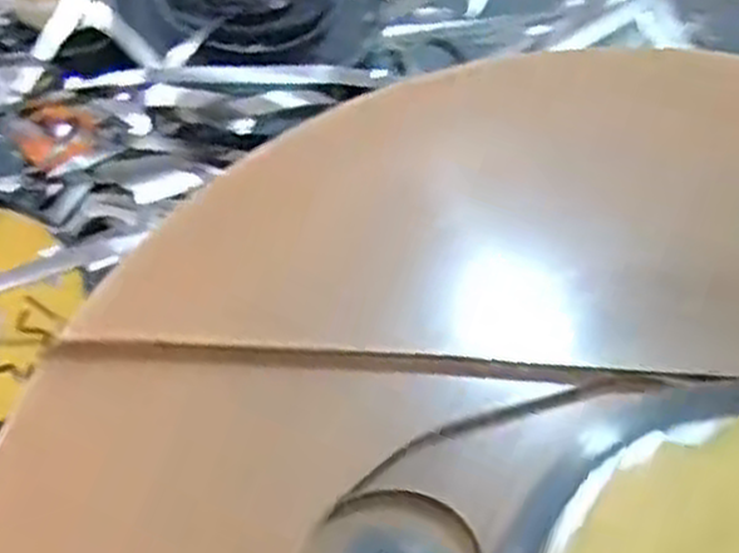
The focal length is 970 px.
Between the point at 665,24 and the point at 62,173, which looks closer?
the point at 62,173

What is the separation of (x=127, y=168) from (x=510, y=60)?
28.0 cm

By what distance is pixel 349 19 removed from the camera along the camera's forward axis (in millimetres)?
713

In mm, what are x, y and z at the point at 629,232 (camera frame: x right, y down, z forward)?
(195, -31, 747)

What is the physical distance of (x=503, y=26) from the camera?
0.760m

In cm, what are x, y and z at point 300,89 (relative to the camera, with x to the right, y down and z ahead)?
(-4.7, -12.5, 66.9)

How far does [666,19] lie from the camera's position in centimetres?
78.6

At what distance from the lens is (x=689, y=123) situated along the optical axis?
2.383ft

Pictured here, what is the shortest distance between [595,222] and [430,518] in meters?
0.344

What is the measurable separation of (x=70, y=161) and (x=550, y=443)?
359 millimetres

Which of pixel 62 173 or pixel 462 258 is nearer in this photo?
pixel 62 173

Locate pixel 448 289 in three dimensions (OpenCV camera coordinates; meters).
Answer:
(0.060, 0.011, 0.749)

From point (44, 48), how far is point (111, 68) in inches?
1.94

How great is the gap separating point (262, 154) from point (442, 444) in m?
0.217

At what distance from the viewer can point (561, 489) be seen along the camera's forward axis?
49.3 centimetres

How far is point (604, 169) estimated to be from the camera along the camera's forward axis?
742 millimetres

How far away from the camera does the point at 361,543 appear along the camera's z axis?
46.4 centimetres

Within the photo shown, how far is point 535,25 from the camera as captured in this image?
767mm

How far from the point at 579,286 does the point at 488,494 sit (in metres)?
0.304

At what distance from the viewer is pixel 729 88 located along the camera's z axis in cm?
71.6
